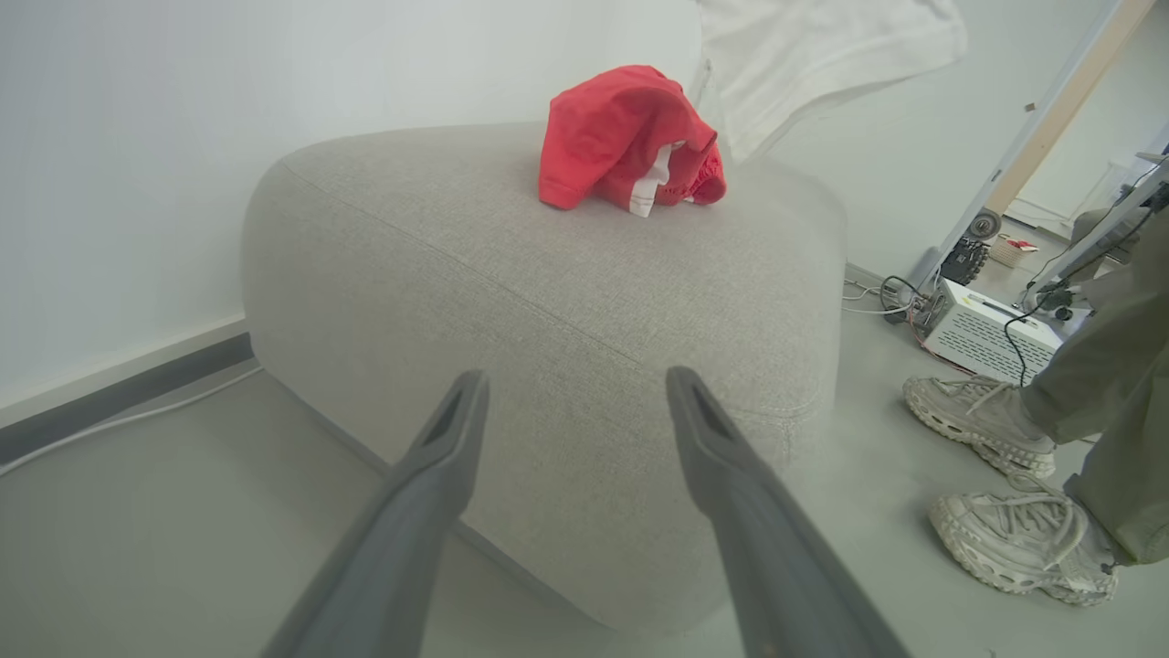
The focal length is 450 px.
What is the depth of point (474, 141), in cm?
48.5
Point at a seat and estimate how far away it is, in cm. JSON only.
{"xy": [755, 262], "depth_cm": 39.6}
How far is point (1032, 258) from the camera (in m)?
2.502
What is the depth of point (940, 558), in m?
0.642
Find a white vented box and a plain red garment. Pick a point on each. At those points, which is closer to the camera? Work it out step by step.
White vented box: at (985, 334), depth ≈ 111.0 cm
Plain red garment: at (631, 137), depth ≈ 35.7 cm
Depths: 35.7 < 111.0
Answer: plain red garment
